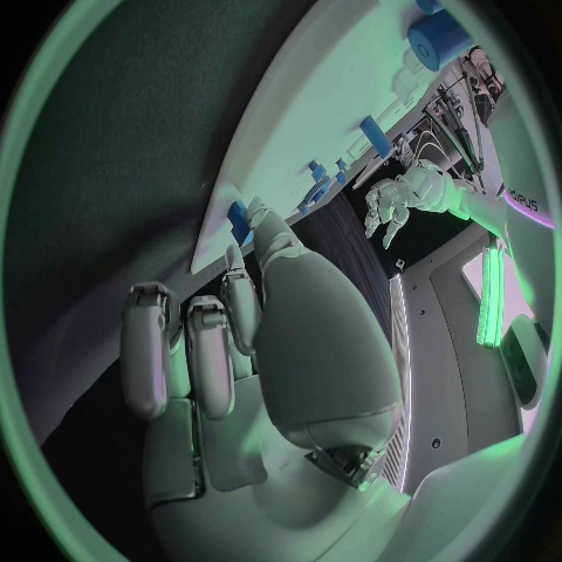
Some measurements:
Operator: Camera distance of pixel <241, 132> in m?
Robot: 0.07m.
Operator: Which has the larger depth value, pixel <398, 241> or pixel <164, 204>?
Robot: Pixel <398, 241>.
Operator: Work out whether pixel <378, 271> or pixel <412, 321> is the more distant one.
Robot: Pixel <378, 271>.
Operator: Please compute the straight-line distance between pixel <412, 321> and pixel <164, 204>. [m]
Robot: 2.48m.
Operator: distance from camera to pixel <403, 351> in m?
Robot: 1.46m.
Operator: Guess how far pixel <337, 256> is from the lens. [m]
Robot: 1.41m.
